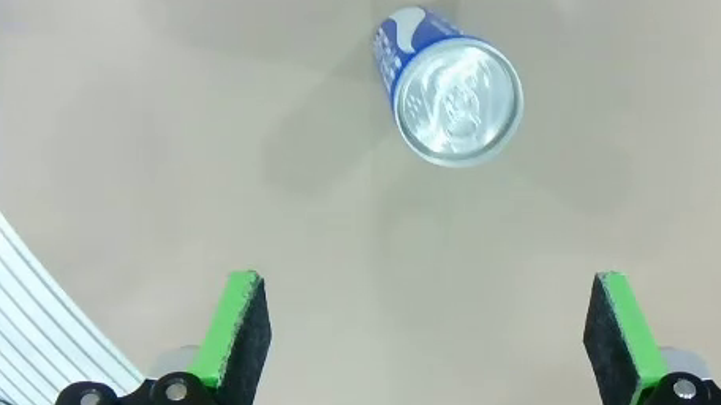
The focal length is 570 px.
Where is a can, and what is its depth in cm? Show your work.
Location: (456, 97)
Edge pixels: (389, 102), (509, 63)
Size in the image = √((509 − 389)² + (102 − 63)²) = 126 px
Real size ≈ 4.9 cm
Distance from the camera = focal length × real size / size in the image = 570 × 4.9 / 126 = 22.2 cm
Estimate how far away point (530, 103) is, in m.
0.360
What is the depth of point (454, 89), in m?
0.218
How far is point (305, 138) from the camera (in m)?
0.347
